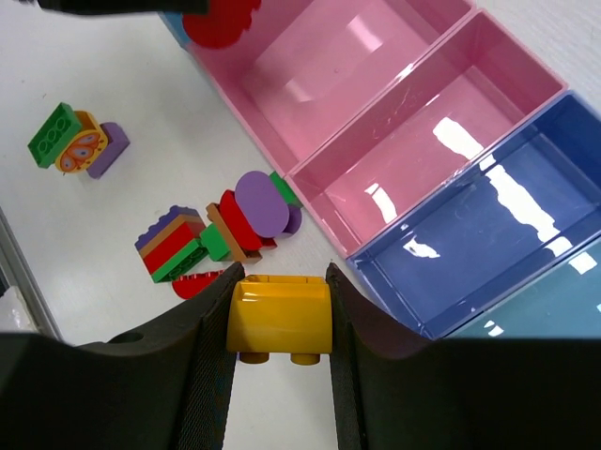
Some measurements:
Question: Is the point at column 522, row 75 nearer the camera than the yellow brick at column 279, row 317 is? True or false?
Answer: false

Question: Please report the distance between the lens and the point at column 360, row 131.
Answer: 27 cm

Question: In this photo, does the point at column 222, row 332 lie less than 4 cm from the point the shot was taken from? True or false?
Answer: false

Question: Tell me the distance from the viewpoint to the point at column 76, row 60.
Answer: 46 cm

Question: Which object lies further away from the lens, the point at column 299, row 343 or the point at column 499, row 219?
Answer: the point at column 499, row 219

